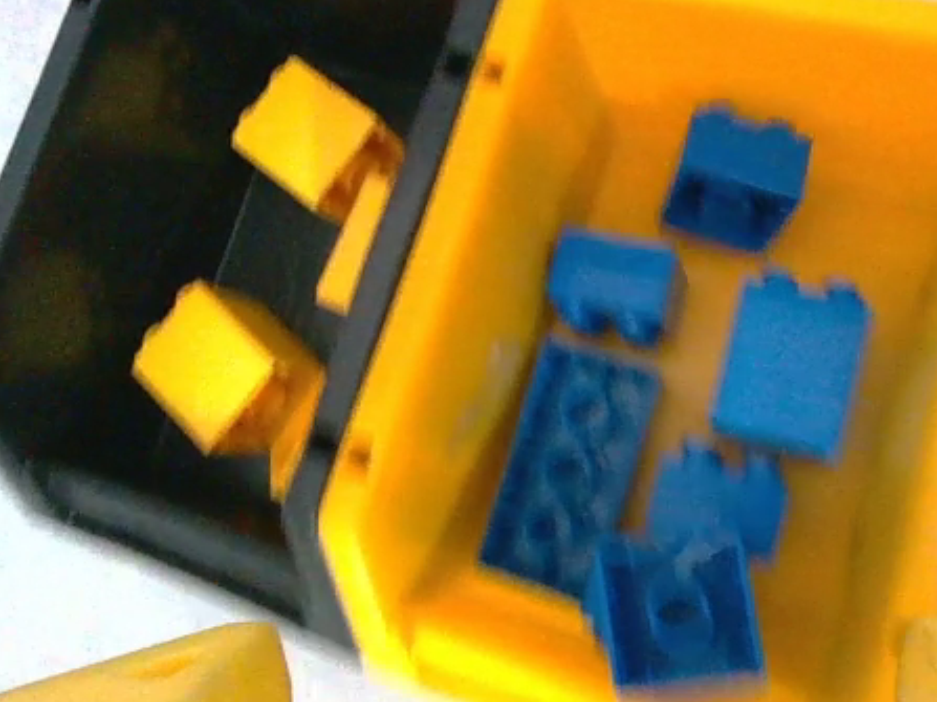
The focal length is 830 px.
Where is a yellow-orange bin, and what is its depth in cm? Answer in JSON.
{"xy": [933, 103], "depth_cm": 17.7}
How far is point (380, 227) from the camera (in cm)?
18.2
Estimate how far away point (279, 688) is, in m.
0.092
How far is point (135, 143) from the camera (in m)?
0.234
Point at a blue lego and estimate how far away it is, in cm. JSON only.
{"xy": [738, 187], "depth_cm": 21.2}
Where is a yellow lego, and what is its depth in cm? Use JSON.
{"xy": [309, 135], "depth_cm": 24.3}
